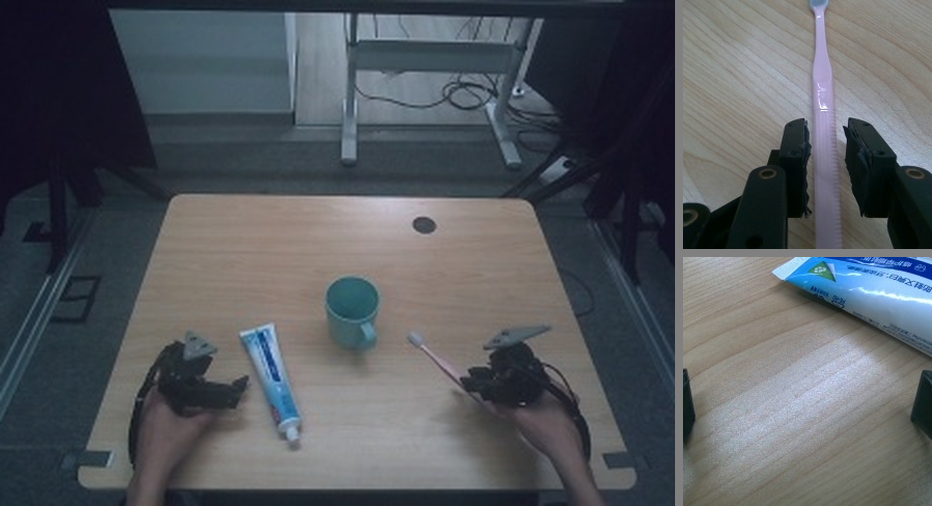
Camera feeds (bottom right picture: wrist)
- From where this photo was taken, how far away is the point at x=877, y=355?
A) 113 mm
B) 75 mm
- A)
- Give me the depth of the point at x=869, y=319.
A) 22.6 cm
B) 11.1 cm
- B)
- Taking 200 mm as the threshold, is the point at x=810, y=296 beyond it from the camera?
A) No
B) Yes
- A)
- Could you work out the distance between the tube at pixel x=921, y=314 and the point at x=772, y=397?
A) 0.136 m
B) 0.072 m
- B)
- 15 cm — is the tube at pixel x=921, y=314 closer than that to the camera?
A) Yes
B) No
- A)
